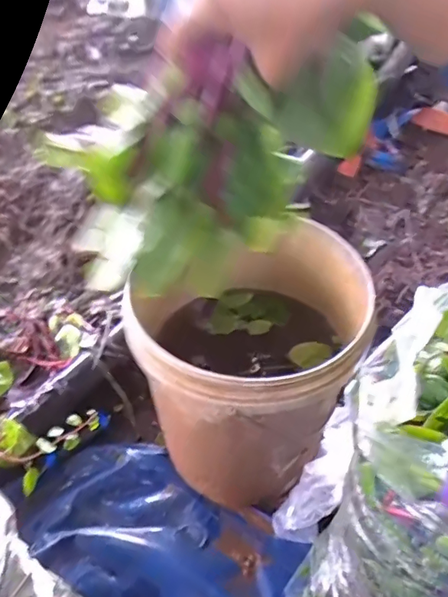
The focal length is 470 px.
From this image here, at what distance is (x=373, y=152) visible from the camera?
4.680 ft

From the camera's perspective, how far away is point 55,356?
0.885 m

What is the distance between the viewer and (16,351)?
34.99 inches

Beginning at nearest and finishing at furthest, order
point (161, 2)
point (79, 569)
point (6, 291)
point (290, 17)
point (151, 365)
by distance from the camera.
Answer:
point (290, 17) < point (151, 365) < point (79, 569) < point (6, 291) < point (161, 2)

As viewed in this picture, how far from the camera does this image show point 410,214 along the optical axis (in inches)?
51.45

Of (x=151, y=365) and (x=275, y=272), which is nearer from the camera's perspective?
(x=151, y=365)

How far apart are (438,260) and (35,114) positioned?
1196 millimetres

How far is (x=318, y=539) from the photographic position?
711 millimetres

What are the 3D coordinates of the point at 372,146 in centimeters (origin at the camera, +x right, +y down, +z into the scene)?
(46.2, -47.4, 146.8)

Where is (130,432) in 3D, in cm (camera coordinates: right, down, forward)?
(-17.2, 24.8, 87.0)

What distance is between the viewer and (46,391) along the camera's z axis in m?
0.800

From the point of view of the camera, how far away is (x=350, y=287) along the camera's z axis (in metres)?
0.685

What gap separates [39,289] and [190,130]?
791 millimetres

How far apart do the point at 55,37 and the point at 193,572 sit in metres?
1.806

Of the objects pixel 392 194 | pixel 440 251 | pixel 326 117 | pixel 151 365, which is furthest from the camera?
pixel 392 194

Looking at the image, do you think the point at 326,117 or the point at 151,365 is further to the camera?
the point at 151,365

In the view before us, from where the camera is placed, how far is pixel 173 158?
34.9 centimetres

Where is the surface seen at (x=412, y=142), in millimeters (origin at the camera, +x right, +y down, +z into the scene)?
(610, -505, 1527)

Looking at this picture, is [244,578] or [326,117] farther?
[244,578]

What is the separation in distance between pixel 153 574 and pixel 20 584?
27.9cm

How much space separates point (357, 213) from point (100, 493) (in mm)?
912

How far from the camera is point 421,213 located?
1.334 metres

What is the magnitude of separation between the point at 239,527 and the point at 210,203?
0.562 m
